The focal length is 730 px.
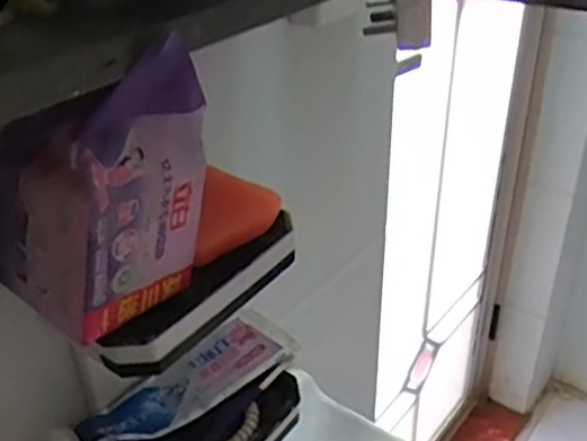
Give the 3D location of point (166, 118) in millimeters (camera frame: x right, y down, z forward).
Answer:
(-52, -41, 299)

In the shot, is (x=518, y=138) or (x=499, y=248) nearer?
(x=518, y=138)

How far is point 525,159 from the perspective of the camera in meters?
1.473

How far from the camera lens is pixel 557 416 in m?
1.826

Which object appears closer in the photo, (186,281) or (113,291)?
(113,291)

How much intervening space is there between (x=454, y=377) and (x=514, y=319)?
0.200 metres

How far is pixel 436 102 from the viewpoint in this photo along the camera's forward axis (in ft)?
3.605

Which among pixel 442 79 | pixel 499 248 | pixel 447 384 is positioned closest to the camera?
pixel 442 79

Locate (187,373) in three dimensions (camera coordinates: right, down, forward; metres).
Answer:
(-0.068, 0.099, 0.469)

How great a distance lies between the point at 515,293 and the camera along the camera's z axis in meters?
1.686

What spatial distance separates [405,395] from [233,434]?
0.972m

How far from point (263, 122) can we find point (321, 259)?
0.534 feet

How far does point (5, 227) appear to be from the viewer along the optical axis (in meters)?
0.320

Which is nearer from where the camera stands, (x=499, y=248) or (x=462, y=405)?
(x=499, y=248)

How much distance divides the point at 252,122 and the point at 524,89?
947 millimetres

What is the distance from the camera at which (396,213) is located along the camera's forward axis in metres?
1.234

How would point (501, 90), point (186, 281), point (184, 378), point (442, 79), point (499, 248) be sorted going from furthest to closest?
point (499, 248) → point (501, 90) → point (442, 79) → point (184, 378) → point (186, 281)

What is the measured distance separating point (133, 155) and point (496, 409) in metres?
1.706

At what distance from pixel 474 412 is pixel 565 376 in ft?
0.820

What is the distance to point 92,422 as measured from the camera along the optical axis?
43.6 cm

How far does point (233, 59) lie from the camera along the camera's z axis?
50.6 centimetres

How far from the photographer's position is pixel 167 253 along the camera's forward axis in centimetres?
32.9

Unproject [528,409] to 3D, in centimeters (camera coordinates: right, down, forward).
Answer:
(60.3, 48.4, 185.0)
